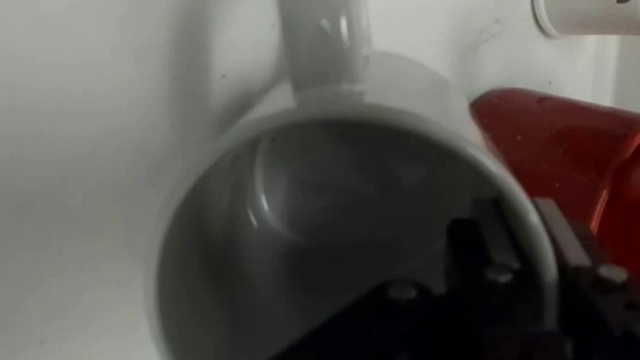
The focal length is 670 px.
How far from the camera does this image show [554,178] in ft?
0.75

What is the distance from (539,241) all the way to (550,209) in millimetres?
28

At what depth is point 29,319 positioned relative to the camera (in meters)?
0.19

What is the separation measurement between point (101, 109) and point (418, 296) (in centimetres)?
11.1

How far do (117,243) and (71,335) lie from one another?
1.14 inches

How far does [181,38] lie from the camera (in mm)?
196

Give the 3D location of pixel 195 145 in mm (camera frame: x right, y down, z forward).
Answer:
(-37, -11, 208)

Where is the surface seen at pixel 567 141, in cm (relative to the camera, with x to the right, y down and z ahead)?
(8.9, -1.4, 23.3)

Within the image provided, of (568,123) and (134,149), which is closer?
(134,149)

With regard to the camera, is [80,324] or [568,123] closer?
[80,324]

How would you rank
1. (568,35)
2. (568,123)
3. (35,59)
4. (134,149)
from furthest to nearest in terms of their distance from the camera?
1. (568,35)
2. (568,123)
3. (134,149)
4. (35,59)

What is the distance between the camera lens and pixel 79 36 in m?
0.18

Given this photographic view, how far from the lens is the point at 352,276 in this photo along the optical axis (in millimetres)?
199

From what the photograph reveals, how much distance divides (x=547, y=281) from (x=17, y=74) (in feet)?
0.45

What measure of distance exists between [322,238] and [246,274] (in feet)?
0.09

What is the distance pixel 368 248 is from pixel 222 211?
0.05m

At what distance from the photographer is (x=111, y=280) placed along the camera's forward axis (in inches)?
8.02

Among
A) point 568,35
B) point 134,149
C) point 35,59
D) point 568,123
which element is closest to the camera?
point 35,59

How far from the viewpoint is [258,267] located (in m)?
0.19

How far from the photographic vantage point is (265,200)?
203 mm

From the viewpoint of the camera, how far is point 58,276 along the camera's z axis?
0.638ft

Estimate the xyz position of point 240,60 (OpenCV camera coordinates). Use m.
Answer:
(-0.024, -0.037, 0.210)
